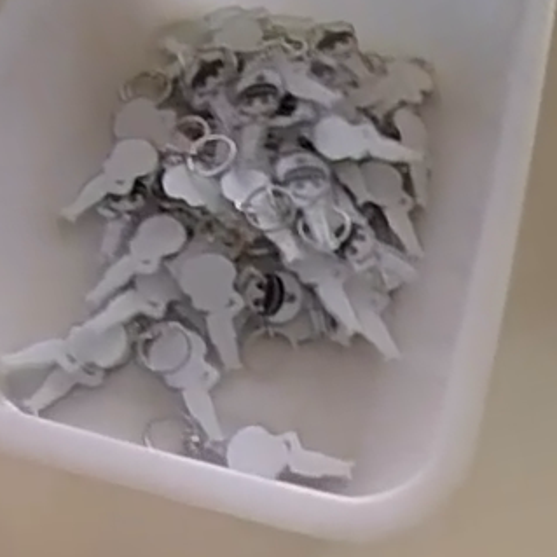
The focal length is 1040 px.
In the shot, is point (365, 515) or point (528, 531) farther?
point (528, 531)

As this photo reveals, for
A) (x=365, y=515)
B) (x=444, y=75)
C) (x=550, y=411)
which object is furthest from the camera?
(x=444, y=75)

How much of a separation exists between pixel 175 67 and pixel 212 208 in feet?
0.347

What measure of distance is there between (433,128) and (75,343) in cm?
22.8

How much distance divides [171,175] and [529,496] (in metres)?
0.240

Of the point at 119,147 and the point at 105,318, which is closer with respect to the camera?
the point at 105,318

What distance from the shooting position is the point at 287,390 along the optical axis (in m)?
0.480

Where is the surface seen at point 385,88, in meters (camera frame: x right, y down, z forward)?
(0.057, -0.102, 0.556)

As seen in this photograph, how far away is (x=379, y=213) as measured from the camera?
52.3cm

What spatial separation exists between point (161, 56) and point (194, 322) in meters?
0.170

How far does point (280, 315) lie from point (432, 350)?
0.244ft

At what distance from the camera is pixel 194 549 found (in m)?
0.535

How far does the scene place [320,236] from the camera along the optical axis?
497mm

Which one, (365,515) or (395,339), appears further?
(395,339)

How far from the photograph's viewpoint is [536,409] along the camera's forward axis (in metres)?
0.520

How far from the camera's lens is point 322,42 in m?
0.577

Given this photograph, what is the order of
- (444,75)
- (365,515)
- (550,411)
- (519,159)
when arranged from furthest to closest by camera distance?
(444,75), (550,411), (519,159), (365,515)

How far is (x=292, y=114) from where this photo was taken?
522 millimetres

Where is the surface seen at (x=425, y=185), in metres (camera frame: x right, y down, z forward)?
(0.076, -0.048, 0.537)

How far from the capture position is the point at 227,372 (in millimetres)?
483

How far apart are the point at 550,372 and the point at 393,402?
0.338 feet

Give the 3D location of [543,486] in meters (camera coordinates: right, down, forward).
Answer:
(0.133, 0.104, 0.514)

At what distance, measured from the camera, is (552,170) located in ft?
1.789
